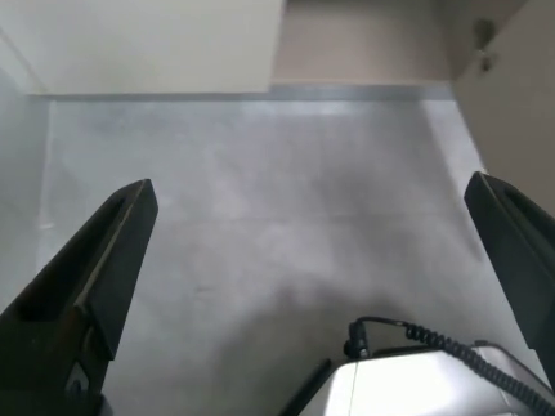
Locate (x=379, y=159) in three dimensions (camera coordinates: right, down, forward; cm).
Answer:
(21.2, -10.2, 88.3)

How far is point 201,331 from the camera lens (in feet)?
2.410

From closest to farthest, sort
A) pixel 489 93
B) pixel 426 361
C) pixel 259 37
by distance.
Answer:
pixel 426 361 < pixel 259 37 < pixel 489 93

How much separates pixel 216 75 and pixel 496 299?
0.676 meters

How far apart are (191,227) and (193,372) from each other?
0.255 metres

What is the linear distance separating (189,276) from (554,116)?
63.3cm

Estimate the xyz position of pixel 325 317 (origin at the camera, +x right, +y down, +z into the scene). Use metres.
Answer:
(0.086, 0.199, 0.769)

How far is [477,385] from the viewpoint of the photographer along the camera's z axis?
0.538 m

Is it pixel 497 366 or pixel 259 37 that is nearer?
pixel 497 366

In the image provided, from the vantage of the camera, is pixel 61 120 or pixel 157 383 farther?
pixel 61 120

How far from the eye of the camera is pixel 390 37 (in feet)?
2.709

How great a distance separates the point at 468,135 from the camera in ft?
3.027

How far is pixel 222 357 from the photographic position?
72.5 cm

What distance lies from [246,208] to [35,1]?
17.97 inches

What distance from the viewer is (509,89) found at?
2.220 ft

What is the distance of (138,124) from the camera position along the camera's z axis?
0.830 metres

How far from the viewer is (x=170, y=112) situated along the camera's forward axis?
846mm

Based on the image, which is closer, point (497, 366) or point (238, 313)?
point (497, 366)

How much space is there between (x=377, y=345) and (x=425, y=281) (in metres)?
0.275

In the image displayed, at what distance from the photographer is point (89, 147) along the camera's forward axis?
80.5 cm

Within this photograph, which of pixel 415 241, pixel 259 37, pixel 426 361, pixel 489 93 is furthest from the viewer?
pixel 415 241

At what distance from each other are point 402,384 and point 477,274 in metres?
0.388

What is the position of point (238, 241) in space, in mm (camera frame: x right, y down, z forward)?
(-73, 63, 795)
